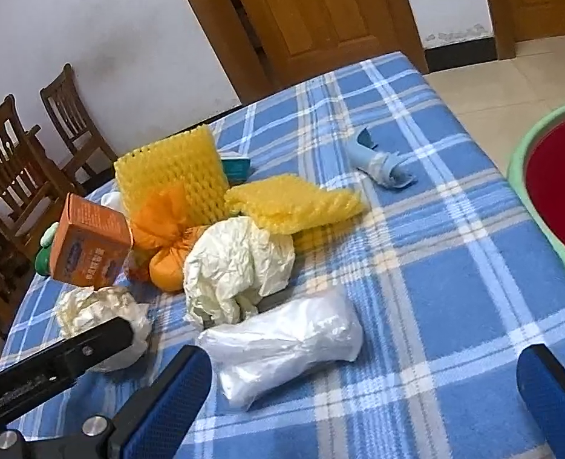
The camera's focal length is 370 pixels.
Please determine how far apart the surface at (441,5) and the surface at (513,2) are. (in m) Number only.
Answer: 0.48
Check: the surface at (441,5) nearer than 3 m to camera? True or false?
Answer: true
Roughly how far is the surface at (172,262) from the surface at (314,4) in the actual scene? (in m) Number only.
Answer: 1.95
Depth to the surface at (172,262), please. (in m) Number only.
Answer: 0.26
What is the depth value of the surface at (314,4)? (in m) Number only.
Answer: 1.75
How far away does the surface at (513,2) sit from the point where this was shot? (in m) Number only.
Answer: 1.38
